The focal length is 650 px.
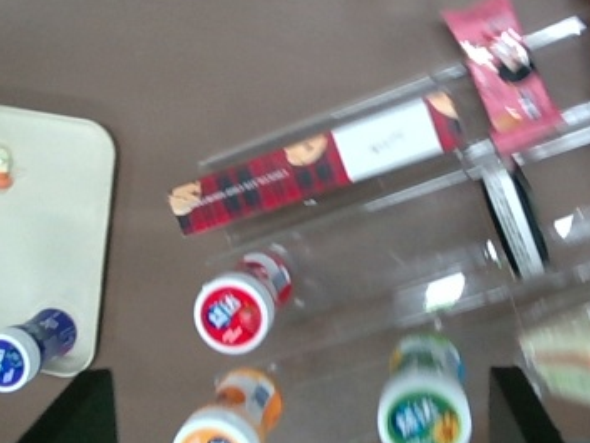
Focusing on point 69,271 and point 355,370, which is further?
point 69,271

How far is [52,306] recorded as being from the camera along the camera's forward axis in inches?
27.51

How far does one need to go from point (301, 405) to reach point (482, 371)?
0.584ft

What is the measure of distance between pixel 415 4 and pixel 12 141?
0.429 meters

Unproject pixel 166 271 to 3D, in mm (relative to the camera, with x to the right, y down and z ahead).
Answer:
(-127, 49, 665)

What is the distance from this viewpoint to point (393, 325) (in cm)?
61.5

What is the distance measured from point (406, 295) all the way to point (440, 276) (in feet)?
0.118

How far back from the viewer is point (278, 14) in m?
0.593

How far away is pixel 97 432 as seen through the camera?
13.8 centimetres

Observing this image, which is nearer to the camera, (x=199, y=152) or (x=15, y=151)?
(x=199, y=152)

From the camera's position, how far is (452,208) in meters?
0.580

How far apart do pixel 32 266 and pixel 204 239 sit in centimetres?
19.0

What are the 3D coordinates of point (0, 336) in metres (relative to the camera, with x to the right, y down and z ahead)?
(-0.266, 0.103, 0.621)

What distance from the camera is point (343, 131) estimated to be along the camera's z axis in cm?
48.7

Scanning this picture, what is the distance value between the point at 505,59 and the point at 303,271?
0.272 metres

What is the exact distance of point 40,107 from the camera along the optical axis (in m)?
0.666

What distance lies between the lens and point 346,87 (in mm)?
590

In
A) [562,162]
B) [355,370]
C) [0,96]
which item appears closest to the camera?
[562,162]

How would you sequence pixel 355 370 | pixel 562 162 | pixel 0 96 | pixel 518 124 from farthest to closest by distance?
1. pixel 0 96
2. pixel 355 370
3. pixel 562 162
4. pixel 518 124

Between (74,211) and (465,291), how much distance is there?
1.297ft

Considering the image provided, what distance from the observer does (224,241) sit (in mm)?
644

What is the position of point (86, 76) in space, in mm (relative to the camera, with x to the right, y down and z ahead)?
(-208, -146, 648)

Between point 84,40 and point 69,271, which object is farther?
point 69,271
